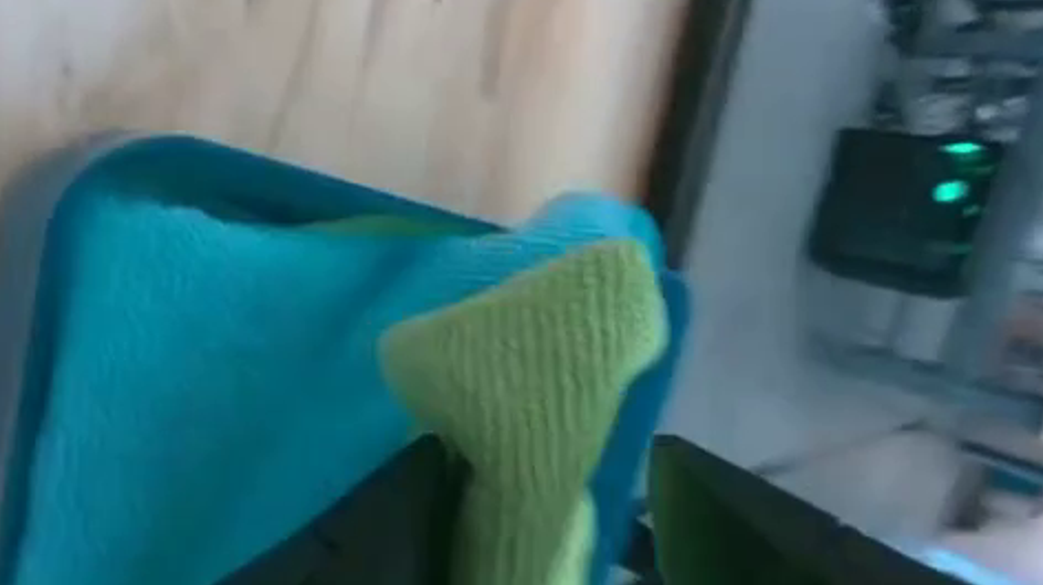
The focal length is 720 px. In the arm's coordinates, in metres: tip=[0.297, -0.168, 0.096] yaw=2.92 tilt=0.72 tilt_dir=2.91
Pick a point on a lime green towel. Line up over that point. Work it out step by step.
Lime green towel: pixel (533, 380)
Where the gripper would land: (374, 364)
Gap right in the image ≈ -0.009 m (measured parallel to the ground, though from here the point appears right of the landing spot)
Gap up in the image ≈ 0.016 m (measured parallel to the ground, though from here the point appears below the landing spot)
Image right, in the arm's axes = (cos(yaw), sin(yaw)) = (cos(2.92), sin(2.92)) = (-0.976, 0.220)
Image up, in the arm's axes = (-sin(yaw), cos(yaw)) = (-0.220, -0.976)
Move = gap right × image right + gap up × image up = -0.009 × (-0.976, 0.220) + 0.016 × (-0.220, -0.976) = (0.005, -0.018) m
New position = tip + move = (0.297, -0.168) + (0.005, -0.018) = (0.302, -0.186) m
Distance to move = √(0.005² + (-0.018)²) = 0.019 m
Lined up before moving (within 0.02 m)? 0.019 < 0.02, so yes
